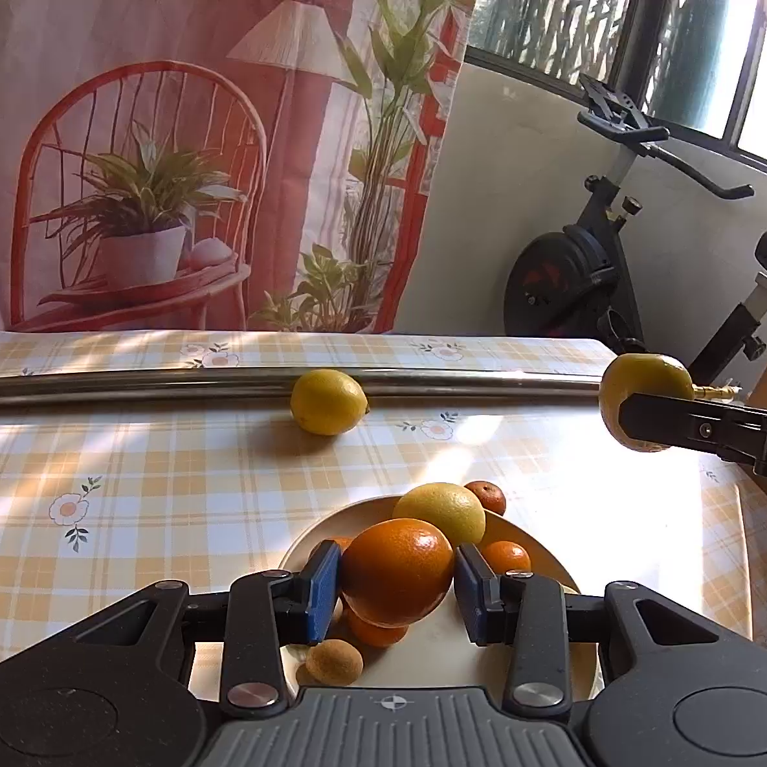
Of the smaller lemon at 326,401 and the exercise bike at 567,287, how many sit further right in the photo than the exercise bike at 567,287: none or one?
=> none
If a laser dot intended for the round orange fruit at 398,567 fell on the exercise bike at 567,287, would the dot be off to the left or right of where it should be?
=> right
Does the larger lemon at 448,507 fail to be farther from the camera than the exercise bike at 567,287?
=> yes
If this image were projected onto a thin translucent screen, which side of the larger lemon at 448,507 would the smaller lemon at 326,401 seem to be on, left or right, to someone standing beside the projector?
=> left
